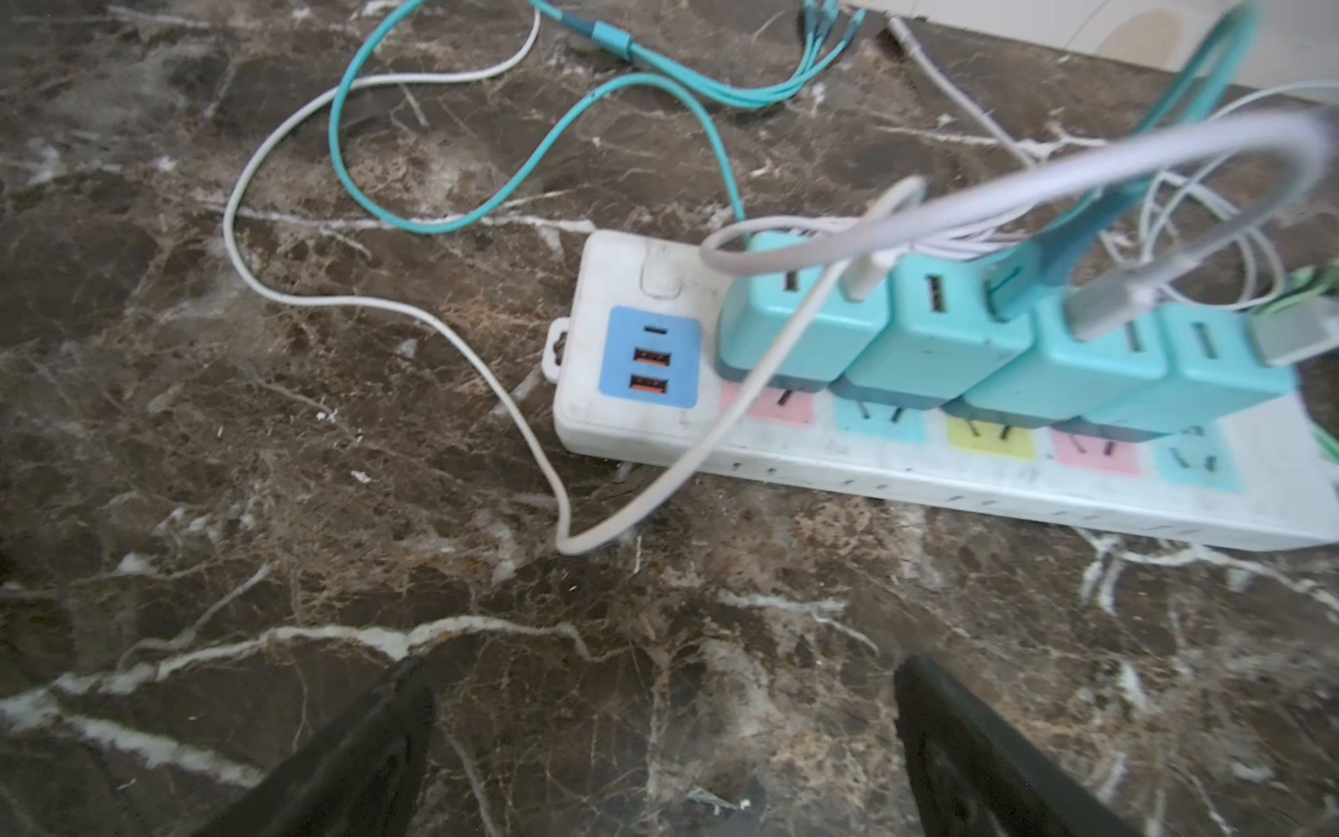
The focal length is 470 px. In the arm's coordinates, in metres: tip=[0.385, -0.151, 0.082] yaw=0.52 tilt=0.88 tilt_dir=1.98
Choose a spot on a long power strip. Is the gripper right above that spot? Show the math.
Long power strip: at (1015, 475)
Going straight down, the gripper lands at: (632, 668)
Error right in the picture ≈ 0.131 m
Error up in the picture ≈ 0.056 m
Picture right, in the arm's axes = (cos(yaw), sin(yaw)) = (cos(0.52), sin(0.52)) = (0.868, 0.497)
Picture up, in the arm's axes = (-sin(yaw), cos(yaw)) = (-0.497, 0.868)
Move = error right × picture right + error up × picture up = 0.131 × (0.868, 0.497) + 0.056 × (-0.497, 0.868) = (0.086, 0.114) m
Target = tip + move = (0.385, -0.151) + (0.086, 0.114) = (0.471, -0.037) m
Distance to move = √(0.086² + 0.114²) = 0.143 m
Lined up (within 0.02 m)? 0.143 ≥ 0.02, so no
